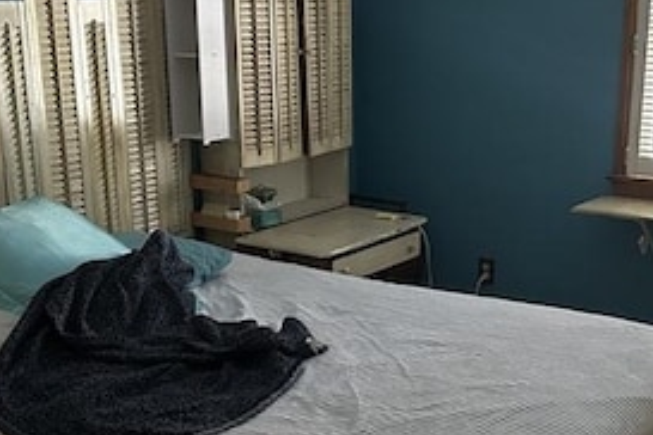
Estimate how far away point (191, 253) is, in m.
3.404
